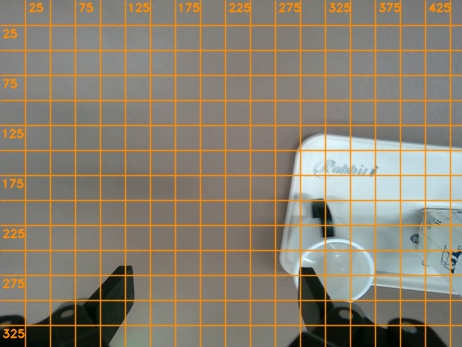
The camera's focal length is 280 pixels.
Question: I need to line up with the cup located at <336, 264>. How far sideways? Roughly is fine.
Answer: 7 inches right.

